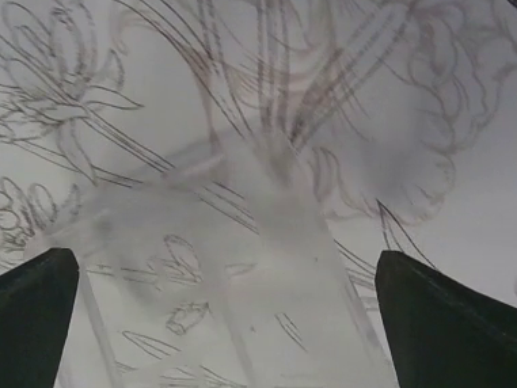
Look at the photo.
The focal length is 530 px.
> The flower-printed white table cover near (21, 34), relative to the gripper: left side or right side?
left
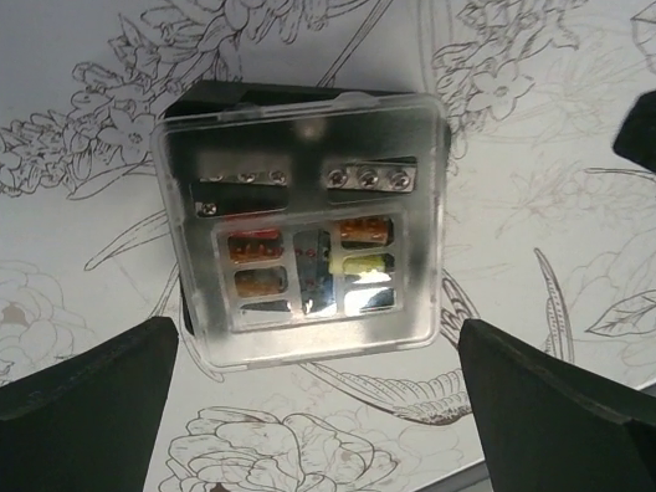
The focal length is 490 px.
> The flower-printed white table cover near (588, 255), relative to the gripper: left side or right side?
right
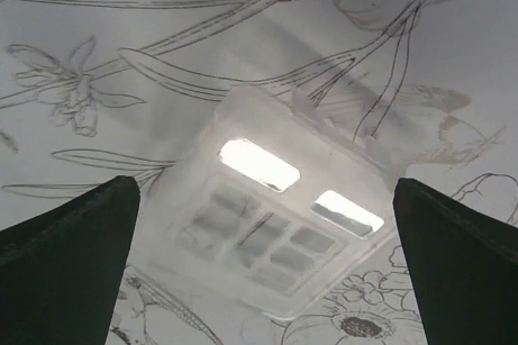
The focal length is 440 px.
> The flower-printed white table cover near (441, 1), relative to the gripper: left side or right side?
right
